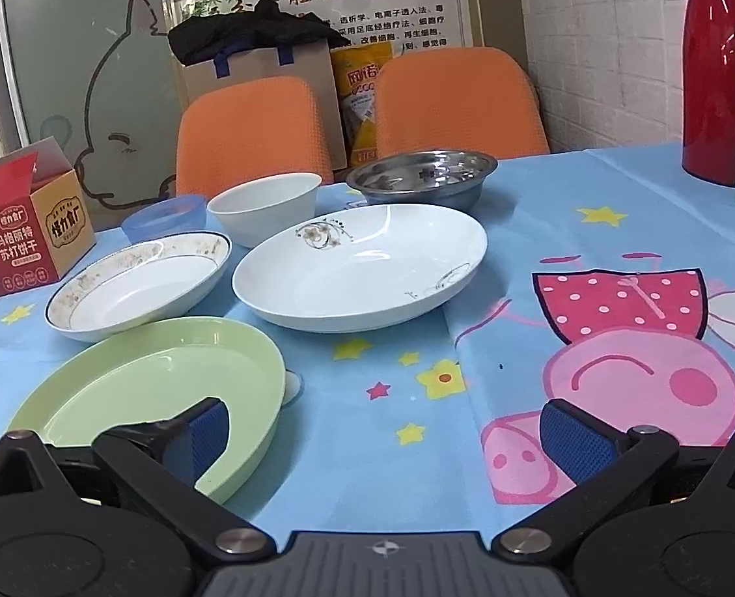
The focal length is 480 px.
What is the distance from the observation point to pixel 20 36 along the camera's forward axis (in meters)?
1.23

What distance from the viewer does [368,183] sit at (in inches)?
18.65

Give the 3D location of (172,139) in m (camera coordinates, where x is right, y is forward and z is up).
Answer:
(-0.650, 1.456, 0.518)

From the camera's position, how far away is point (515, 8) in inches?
47.90

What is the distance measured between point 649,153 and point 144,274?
605 mm

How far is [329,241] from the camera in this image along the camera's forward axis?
1.306 ft

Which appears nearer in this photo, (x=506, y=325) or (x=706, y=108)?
(x=506, y=325)

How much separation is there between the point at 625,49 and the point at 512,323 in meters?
0.77

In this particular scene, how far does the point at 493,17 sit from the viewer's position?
1244 millimetres

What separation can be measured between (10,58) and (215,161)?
1.19 m

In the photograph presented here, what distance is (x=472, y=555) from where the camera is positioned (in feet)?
0.18

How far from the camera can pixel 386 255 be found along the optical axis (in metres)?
0.38

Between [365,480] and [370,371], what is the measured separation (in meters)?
0.08

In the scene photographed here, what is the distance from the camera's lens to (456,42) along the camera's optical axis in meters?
1.29

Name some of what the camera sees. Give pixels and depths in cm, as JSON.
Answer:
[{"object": "red jug", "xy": [727, 59], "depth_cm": 36.1}]

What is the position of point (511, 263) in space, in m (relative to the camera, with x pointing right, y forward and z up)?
(0.103, 0.339, 0.025)

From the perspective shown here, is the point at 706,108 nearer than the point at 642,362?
No

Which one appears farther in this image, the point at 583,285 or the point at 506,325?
the point at 583,285
